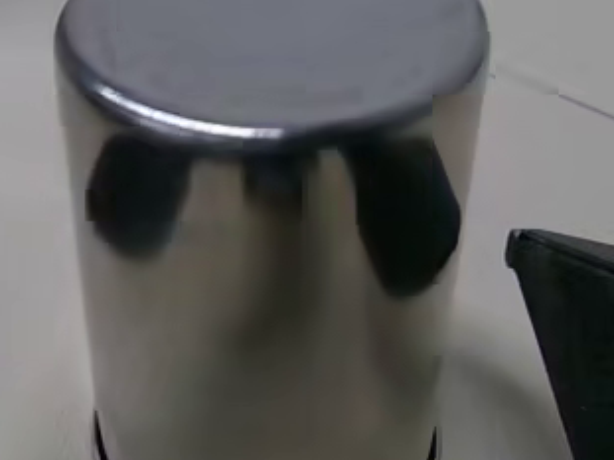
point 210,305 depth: 8.7 centimetres
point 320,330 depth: 9.1 centimetres
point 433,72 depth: 8.3 centimetres
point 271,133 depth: 7.4 centimetres
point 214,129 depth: 7.4 centimetres
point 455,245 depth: 10.4 centimetres
